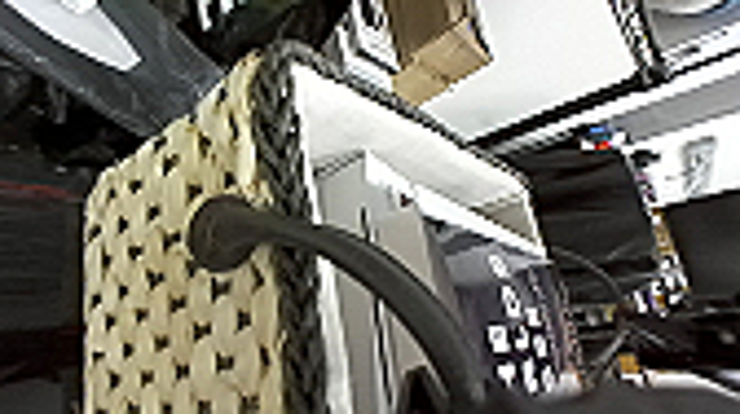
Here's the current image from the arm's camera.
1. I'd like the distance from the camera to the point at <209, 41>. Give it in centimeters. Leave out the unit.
46.6
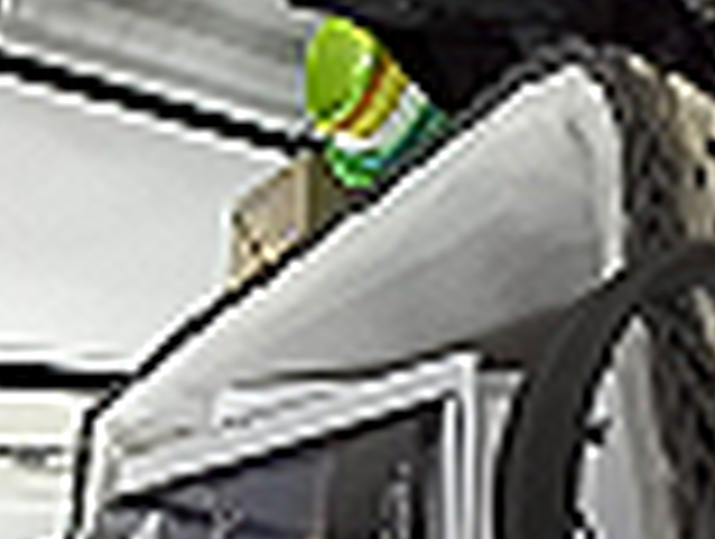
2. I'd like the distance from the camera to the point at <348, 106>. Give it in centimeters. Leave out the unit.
66.0
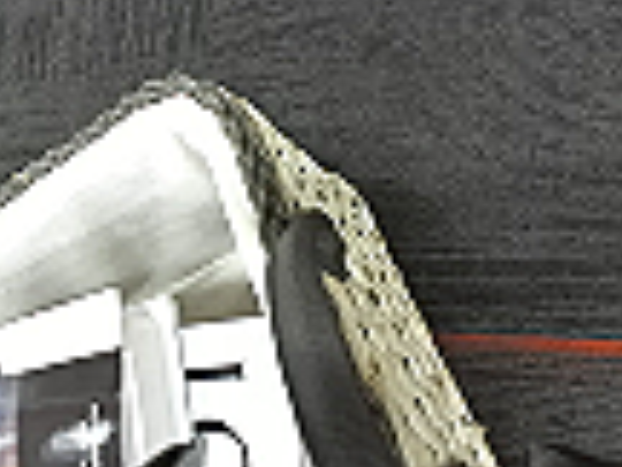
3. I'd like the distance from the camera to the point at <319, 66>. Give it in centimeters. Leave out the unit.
36.4
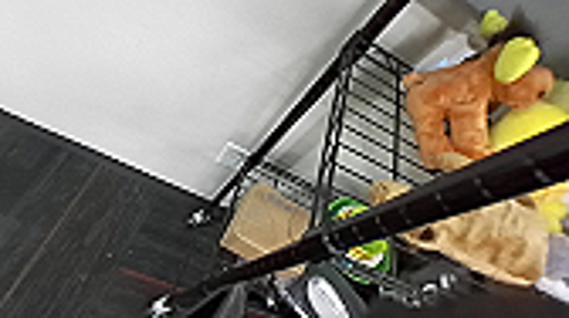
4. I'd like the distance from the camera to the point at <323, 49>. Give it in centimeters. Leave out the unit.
52.1
